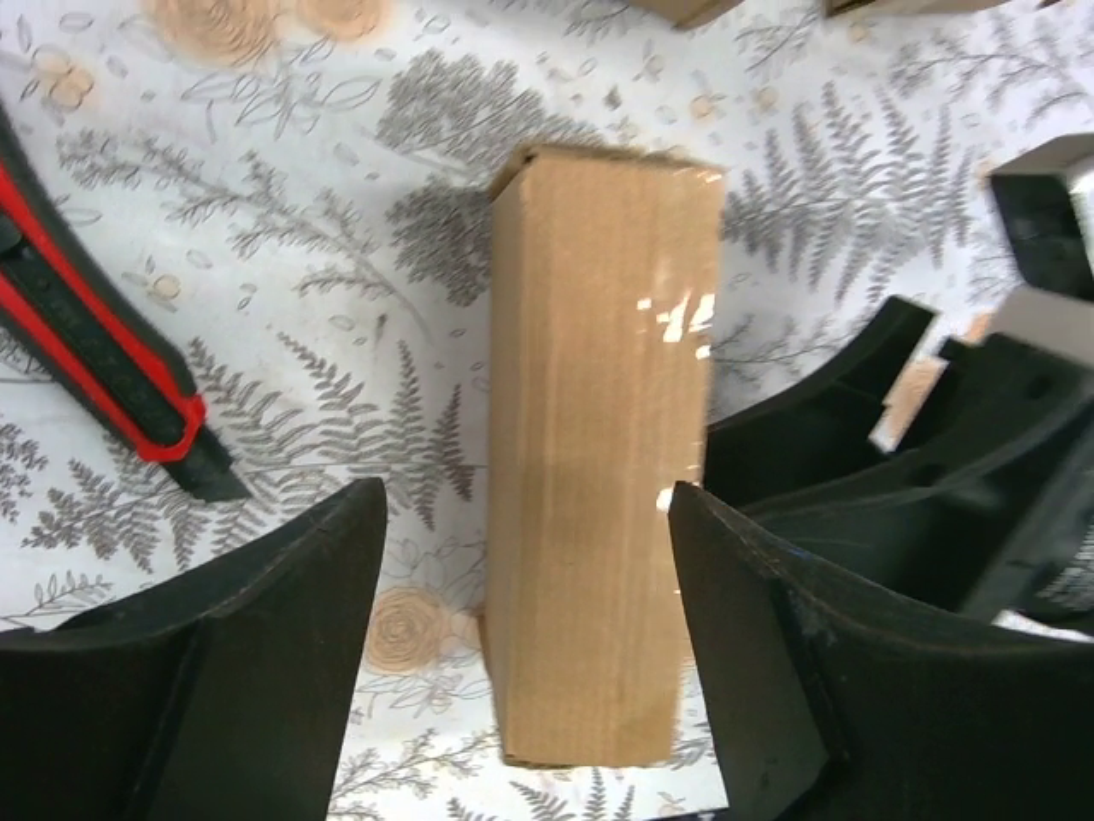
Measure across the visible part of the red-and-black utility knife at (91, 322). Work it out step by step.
Physical size ≈ 3.1 cm
Edge pixels: (38, 361), (124, 299)
Size in the image = √((124 - 38)² + (361 - 299)²) = 106 px
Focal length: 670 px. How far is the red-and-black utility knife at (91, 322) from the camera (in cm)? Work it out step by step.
Depth = focal length × physical size / size in the image = 670 × 3.1 / 106 = 19.6 cm
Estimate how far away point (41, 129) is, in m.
0.205
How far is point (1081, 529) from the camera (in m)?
0.185
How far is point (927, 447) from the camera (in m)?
0.175
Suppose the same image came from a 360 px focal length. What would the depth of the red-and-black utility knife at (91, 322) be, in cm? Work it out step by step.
Depth = focal length × physical size / size in the image = 360 × 3.1 / 106 = 10.5 cm
